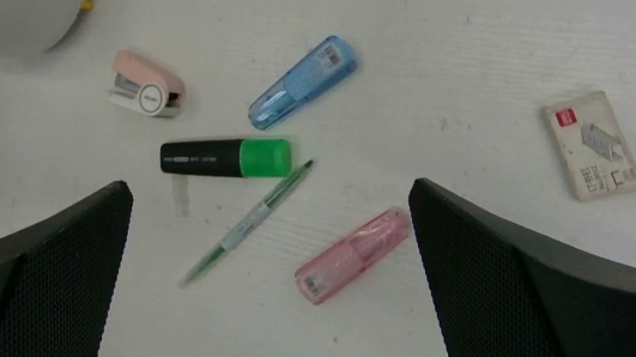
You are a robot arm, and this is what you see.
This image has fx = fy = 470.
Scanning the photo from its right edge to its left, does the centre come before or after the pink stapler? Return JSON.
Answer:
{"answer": "before"}
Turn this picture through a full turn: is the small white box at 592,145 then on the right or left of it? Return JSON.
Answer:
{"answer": "right"}
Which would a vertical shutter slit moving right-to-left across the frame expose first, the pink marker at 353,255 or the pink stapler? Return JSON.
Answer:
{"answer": "the pink marker"}
